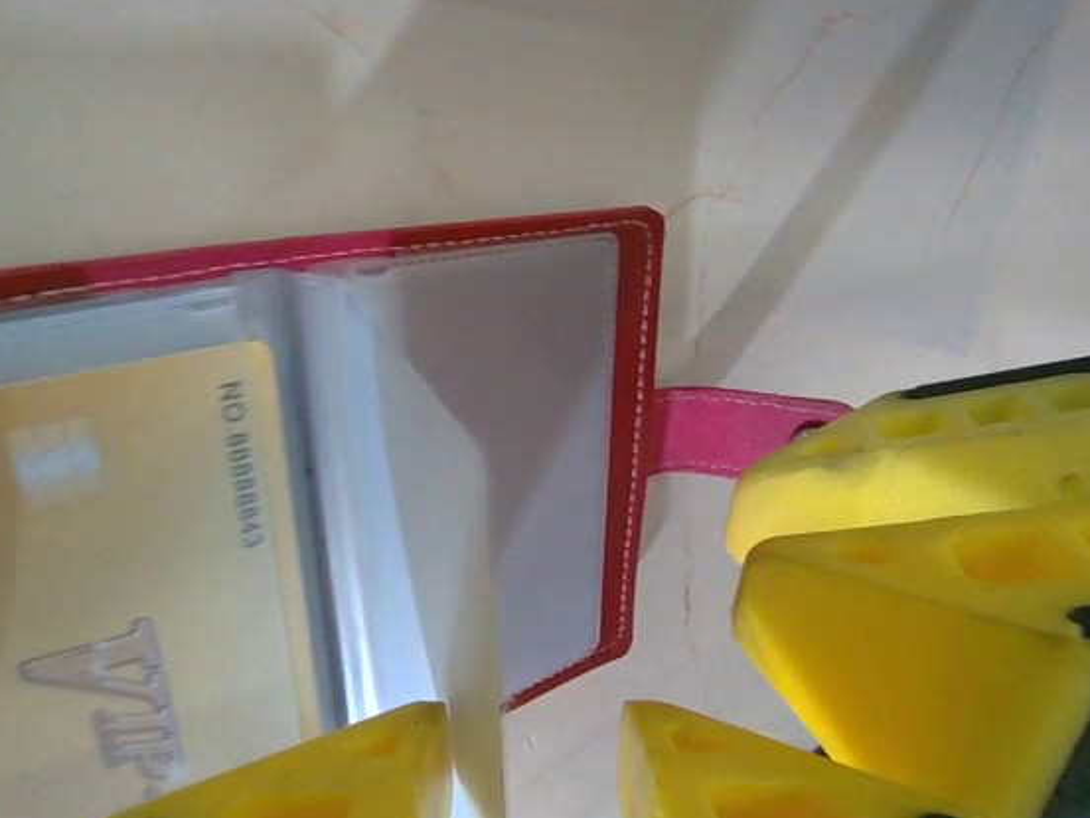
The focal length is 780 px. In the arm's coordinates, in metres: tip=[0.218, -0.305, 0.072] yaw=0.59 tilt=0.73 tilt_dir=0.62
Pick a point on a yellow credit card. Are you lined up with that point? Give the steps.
Yellow credit card: pixel (101, 639)
Where the gripper would land if lowered vertically: (343, 582)
Offset right in the picture ≈ -0.035 m
Offset up in the picture ≈ 0.009 m (as if seen from straight overhead; perspective puts the point's pixel below the landing spot)
Picture right, in the arm's axes = (cos(yaw), sin(yaw)) = (cos(0.59), sin(0.59)) = (0.831, 0.556)
Picture up, in the arm's axes = (-sin(yaw), cos(yaw)) = (-0.556, 0.831)
Move = offset right × picture right + offset up × picture up = -0.035 × (0.831, 0.556) + 0.009 × (-0.556, 0.831) = (-0.034, -0.012) m
Target = tip + move = (0.218, -0.305) + (-0.034, -0.012) = (0.184, -0.317) m
Length of the move = √((-0.034)² + (-0.012)²) = 0.036 m
Lined up (within 0.02 m)? 0.036 ≥ 0.02, so no
